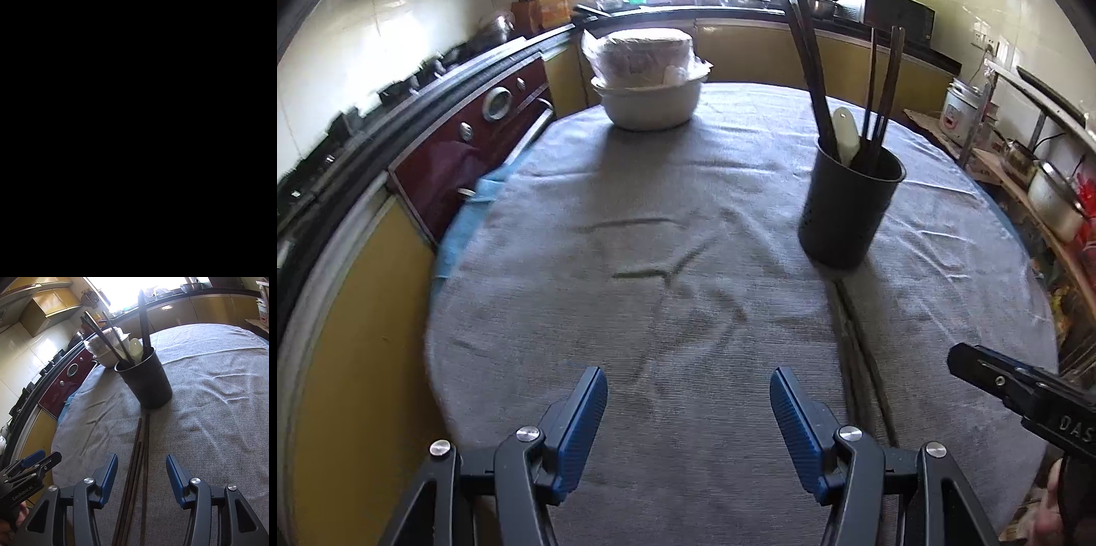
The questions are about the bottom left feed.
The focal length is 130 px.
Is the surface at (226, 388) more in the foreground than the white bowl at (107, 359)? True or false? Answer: true
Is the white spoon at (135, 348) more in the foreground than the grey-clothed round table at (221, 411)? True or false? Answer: false
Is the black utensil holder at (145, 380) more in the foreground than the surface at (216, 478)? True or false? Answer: false
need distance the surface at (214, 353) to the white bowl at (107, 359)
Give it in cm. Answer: 38.8
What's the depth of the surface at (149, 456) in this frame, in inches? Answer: 7.7
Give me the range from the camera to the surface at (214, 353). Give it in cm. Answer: 27.3
